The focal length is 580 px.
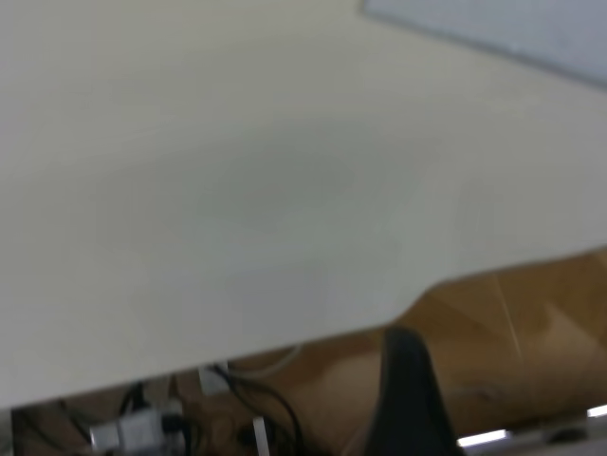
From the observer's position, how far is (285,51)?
524 mm

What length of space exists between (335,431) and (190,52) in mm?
909

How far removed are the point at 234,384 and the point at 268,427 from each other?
0.371 feet

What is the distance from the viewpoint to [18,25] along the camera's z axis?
1.759 feet

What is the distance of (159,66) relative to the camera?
52.3cm

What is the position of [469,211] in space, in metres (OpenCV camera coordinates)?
(0.133, -0.020, 0.483)

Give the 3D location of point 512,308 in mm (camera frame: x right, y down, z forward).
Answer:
(451, 163, 1301)

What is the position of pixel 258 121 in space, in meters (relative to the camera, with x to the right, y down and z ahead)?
(-0.045, -0.099, 0.508)

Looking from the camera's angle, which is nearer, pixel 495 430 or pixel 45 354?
pixel 45 354

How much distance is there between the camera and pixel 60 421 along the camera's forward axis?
122.6 centimetres

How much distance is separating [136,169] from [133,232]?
0.055 m

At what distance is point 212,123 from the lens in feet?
1.666

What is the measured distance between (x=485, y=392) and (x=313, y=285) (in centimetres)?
90.9

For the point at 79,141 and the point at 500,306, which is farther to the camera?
the point at 500,306

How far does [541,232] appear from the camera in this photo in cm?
47.7

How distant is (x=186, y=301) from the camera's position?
0.468 meters

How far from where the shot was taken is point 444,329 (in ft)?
4.220

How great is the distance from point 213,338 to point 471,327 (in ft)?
3.093

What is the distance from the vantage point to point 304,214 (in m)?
0.485

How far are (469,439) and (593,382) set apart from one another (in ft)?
0.962
